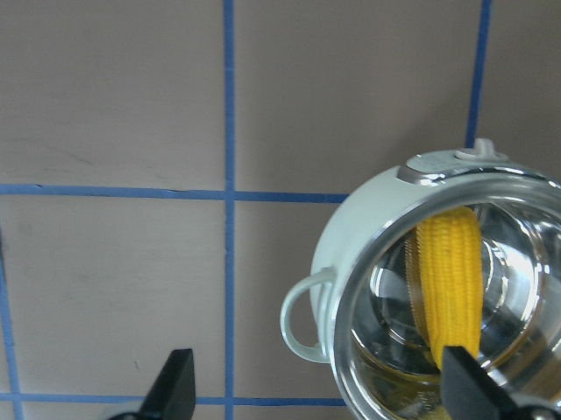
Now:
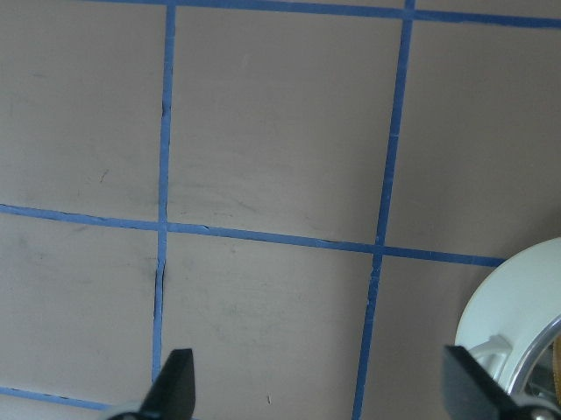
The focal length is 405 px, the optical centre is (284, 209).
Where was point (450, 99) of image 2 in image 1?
[284, 26]
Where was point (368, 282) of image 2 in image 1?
[223, 230]
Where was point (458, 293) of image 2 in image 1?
[314, 233]
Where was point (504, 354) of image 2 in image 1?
[330, 283]
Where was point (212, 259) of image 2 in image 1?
[52, 221]
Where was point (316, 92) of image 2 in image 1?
[139, 25]
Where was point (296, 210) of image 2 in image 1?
[136, 159]
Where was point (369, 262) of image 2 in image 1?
[221, 209]
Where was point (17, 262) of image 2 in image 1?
out of view
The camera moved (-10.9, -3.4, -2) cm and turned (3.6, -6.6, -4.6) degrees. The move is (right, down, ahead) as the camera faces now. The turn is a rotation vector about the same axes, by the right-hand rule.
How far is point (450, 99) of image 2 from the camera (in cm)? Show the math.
Same point in image 1: (284, 26)
Lens distortion: small
Without the rotation = (284, 26) rotated by (-3.6, 6.6, 4.6) degrees = (344, 57)
Disparity in x = 344 − 450 = -106 px
Pixels from centre = 344 − 284 = 60 px
Depth = (focal length × move right − pixels from centre × move ahead) / disparity = (405 × (-10.9) − 60 × (-2)) / (-106) = (-4414.5 − (-120)) / (-106) = -4294.5 / (-106) = 40.5 cm
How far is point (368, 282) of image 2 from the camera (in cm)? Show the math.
Same point in image 1: (223, 230)
Lens distortion: small
Without the rotation = (223, 230) rotated by (-3.6, 6.6, 4.6) degrees = (267, 252)
Disparity in x = 267 − 368 = -101 px
Pixels from centre = 267 − 284 = -17 px
Depth = (focal length × move right − pixels from centre × move ahead) / disparity = (405 × (-10.9) − (-17) × (-2)) / (-101) = (-4414.5 − 34) / (-101) = -4448.5 / (-101) = 44.0 cm
